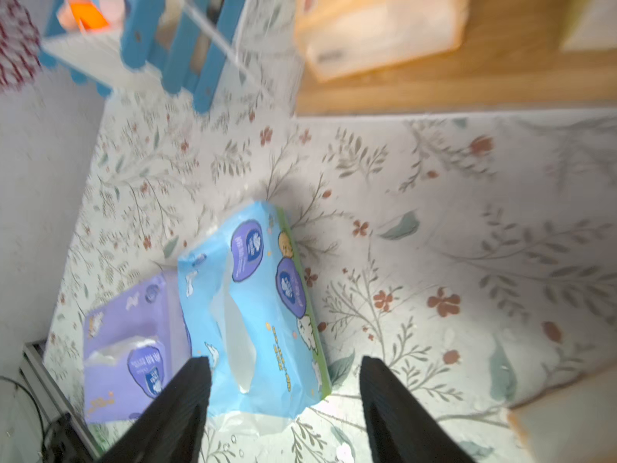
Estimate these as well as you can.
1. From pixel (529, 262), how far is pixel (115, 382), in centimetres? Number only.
31.3
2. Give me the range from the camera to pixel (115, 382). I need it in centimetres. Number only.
21.1
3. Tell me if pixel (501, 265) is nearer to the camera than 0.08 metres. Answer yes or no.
No.
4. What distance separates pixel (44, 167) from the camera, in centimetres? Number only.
44.6
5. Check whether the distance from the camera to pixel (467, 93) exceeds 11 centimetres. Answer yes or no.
Yes.
